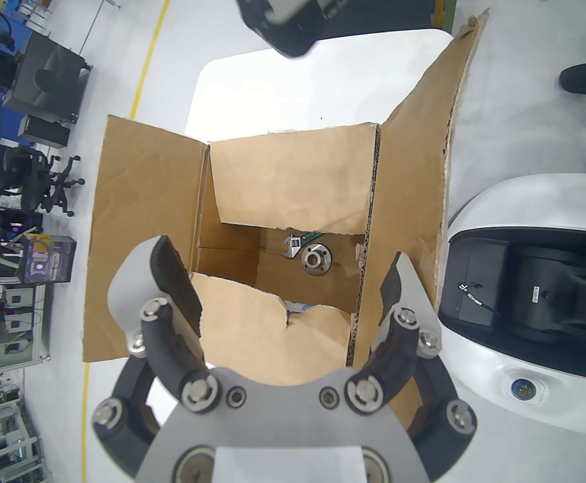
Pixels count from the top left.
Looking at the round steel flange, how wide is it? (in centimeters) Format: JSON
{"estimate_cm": 5.4}
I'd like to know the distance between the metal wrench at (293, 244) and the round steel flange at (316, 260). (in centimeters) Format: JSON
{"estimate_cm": 5.5}
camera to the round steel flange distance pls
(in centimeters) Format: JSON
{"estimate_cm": 39.1}
